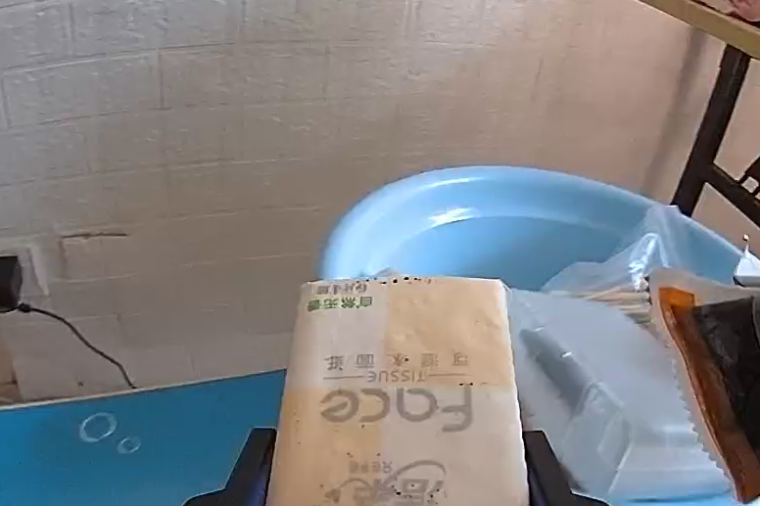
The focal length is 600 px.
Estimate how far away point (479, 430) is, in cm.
10.5
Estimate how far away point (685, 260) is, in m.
0.331
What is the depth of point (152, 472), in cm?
26.7
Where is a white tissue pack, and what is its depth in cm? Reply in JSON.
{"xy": [398, 467], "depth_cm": 10.0}
